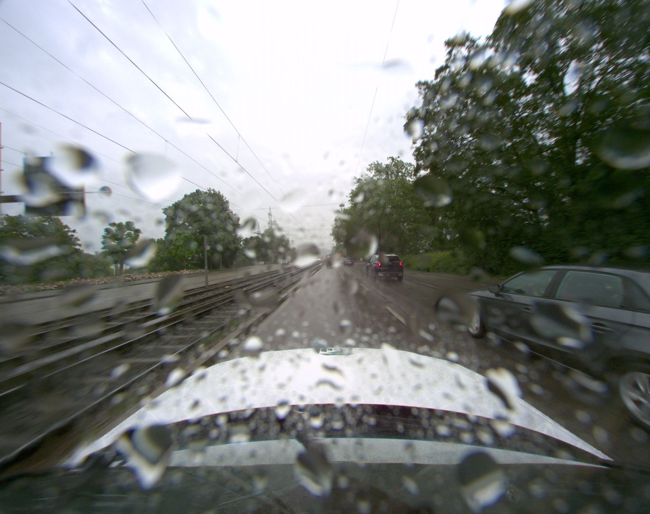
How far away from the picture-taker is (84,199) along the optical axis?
47.7 feet

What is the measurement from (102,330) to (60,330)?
3.00 ft

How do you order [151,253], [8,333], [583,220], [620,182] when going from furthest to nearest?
[151,253] > [583,220] > [620,182] > [8,333]

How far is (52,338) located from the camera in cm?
616

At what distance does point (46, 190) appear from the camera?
14.5 m

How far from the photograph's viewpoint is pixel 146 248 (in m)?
58.3

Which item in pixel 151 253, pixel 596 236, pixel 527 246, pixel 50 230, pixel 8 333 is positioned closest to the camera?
pixel 8 333

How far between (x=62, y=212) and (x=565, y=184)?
2574 centimetres

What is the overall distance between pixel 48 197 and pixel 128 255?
14.2m

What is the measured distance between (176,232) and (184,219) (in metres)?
10.5

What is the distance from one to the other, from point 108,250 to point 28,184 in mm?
12227

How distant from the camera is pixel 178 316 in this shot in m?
7.69

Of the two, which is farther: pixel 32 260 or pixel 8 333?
pixel 32 260

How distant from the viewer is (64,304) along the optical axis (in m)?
11.9

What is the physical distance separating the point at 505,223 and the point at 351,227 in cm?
3901

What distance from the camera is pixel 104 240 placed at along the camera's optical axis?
2533 cm

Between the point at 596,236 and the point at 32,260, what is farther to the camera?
the point at 32,260

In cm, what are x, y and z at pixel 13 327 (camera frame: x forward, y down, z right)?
(740, 215, -962)

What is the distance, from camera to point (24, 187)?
1437cm

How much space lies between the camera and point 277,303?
25.8 feet

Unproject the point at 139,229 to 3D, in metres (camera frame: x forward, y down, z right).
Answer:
(27.97, -2.95, -21.89)

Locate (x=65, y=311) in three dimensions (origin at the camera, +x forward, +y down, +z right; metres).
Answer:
(9.91, 2.24, -10.76)

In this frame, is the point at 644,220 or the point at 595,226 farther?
the point at 595,226
